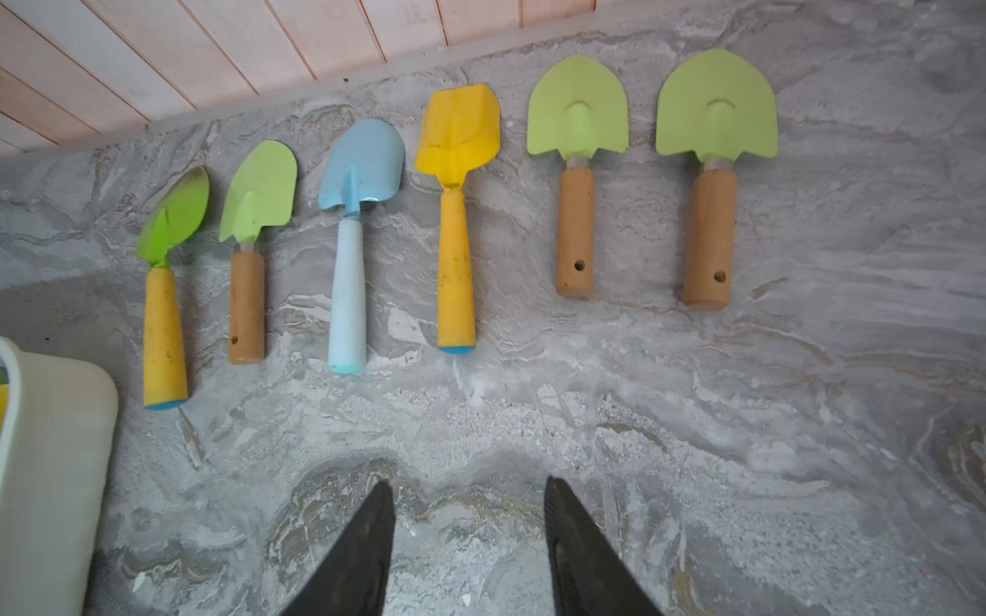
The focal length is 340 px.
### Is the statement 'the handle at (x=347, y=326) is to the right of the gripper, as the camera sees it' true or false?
False

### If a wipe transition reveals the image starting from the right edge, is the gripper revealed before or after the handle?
Before

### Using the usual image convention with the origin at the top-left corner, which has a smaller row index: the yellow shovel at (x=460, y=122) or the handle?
The yellow shovel

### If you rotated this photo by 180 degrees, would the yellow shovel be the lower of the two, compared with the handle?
Yes

